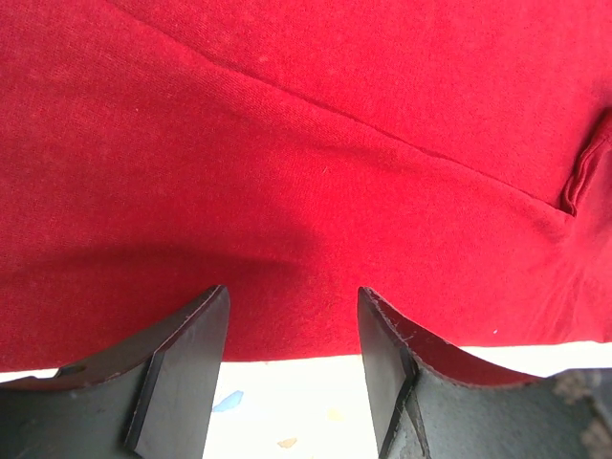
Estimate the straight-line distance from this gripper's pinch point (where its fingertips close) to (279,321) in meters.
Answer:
0.031

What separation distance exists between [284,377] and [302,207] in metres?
0.088

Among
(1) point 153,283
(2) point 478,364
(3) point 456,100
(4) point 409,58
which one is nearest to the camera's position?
(2) point 478,364

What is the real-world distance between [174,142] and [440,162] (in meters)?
0.135

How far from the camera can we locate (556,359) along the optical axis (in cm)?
36.5

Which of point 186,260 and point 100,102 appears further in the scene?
point 186,260

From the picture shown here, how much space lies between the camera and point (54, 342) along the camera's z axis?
125 millimetres

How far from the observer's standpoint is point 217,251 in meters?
0.148

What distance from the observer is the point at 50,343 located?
0.125 m

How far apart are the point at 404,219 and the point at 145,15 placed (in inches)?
5.70

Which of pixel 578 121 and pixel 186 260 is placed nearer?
pixel 186 260

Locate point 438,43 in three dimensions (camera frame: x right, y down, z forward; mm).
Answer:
(61, -92, 180)

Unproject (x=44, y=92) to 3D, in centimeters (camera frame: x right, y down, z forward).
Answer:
(-7.8, -4.1, 10.8)

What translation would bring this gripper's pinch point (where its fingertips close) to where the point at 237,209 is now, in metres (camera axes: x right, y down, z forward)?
(-0.021, -0.033, 0.000)

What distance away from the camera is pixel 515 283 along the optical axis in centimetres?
27.6

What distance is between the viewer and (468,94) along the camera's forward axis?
200 mm

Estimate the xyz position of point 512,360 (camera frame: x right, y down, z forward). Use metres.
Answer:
(0.172, 0.111, 0.318)

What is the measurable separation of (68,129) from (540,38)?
9.86 inches

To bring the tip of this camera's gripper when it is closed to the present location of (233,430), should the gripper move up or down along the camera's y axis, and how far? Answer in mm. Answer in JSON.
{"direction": "down", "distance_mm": 72}

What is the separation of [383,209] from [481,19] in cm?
11.1

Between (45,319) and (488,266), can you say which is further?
(488,266)

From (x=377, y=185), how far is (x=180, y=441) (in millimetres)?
134

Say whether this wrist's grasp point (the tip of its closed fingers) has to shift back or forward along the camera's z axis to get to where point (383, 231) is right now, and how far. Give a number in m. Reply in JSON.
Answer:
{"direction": "forward", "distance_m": 0.045}

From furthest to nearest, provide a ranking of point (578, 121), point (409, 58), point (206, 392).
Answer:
point (578, 121)
point (409, 58)
point (206, 392)

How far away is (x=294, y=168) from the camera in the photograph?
15.6cm

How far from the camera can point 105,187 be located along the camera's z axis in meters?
0.122

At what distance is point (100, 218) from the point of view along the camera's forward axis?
124 mm
